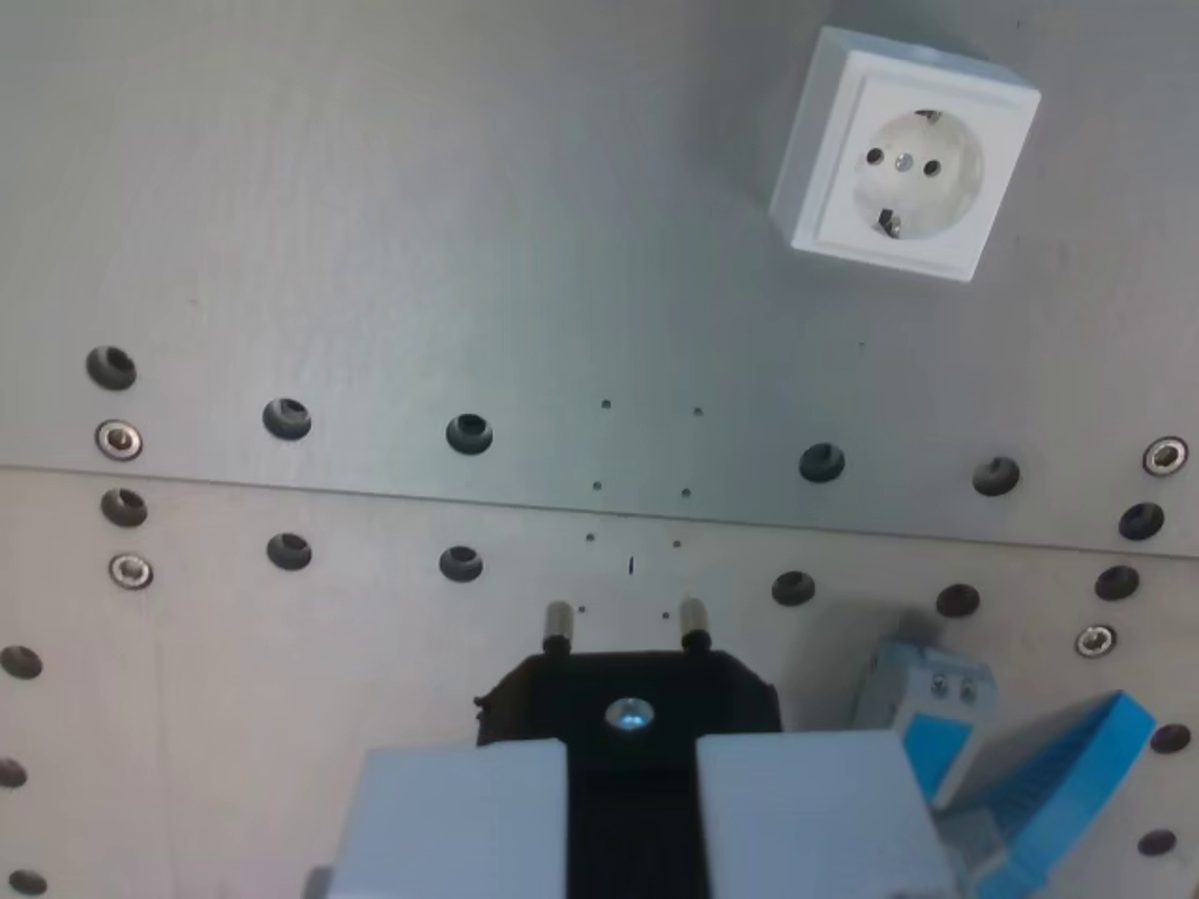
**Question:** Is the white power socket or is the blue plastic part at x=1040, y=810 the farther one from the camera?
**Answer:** The blue plastic part

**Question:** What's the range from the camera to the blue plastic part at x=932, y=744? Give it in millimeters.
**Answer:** Approximately 467 mm

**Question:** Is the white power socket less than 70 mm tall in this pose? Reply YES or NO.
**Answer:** YES

